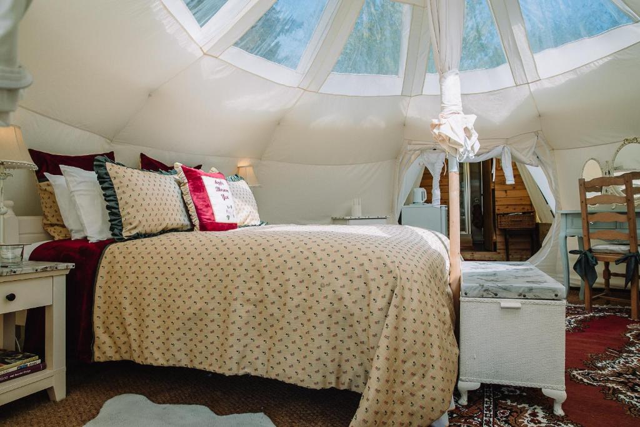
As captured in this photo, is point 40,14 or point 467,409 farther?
point 40,14

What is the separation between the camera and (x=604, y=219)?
10.8 feet

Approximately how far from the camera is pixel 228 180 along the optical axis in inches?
126

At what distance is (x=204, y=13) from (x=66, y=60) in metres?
0.95

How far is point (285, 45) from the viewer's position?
355 cm

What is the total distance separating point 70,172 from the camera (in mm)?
2180

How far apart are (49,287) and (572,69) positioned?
4.28 m

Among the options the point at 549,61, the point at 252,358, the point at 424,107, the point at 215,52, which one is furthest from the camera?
the point at 424,107

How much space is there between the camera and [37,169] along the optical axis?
7.14 feet

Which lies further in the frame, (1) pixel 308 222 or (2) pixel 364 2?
(1) pixel 308 222

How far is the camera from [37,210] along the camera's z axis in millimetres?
2398

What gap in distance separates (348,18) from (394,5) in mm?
427

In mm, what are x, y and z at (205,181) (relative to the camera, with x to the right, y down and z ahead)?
(-730, -203, 2607)

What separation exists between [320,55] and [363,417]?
3199 millimetres

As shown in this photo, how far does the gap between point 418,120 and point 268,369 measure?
3.72 m

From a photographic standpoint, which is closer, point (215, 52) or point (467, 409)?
point (467, 409)

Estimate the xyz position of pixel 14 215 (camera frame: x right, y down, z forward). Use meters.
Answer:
(-1.56, 0.01, 2.09)

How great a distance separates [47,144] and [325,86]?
2.51 meters

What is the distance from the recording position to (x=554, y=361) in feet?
5.29

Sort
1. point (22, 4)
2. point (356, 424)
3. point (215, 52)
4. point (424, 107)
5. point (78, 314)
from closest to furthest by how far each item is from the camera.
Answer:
1. point (22, 4)
2. point (356, 424)
3. point (78, 314)
4. point (215, 52)
5. point (424, 107)

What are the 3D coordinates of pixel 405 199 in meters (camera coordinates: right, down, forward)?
(1.11, -0.19, 5.32)

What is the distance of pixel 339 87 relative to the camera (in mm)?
4152

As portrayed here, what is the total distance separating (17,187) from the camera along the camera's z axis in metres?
2.29
